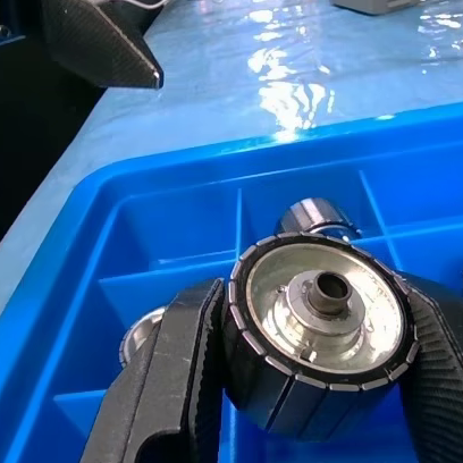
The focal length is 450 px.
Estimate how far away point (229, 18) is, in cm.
66.4
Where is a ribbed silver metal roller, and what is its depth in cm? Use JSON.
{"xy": [321, 334], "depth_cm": 7.4}
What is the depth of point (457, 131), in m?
0.192
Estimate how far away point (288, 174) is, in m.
0.197
